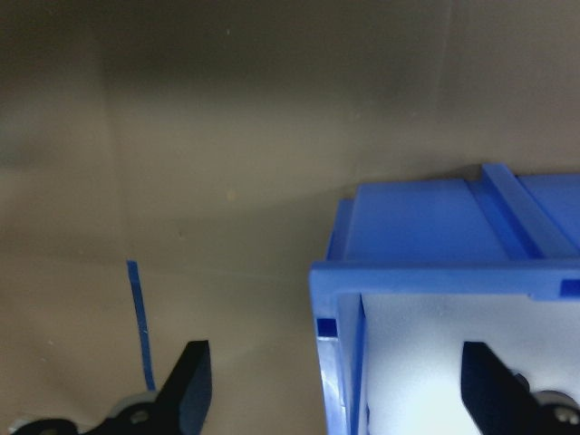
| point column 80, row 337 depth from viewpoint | 38.8 centimetres |
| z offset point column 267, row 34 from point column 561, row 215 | 4.6 centimetres |
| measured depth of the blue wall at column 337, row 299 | 16.8 centimetres |
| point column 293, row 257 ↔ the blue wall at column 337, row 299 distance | 14.5 centimetres |
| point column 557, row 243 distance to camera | 16.9 centimetres |
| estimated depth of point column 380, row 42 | 24.4 centimetres |
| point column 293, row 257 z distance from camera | 31.2 centimetres |
